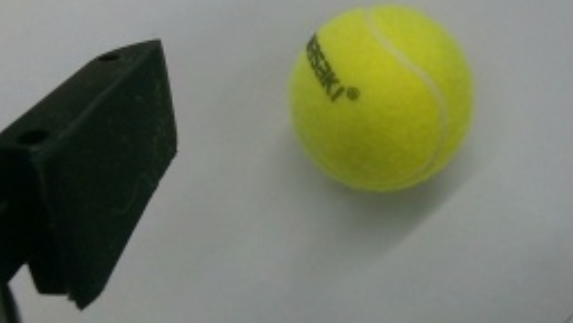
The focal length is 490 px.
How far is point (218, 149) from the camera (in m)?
0.203
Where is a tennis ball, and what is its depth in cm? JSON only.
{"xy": [379, 79], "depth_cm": 14.7}
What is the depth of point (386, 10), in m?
0.164
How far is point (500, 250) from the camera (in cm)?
18.7
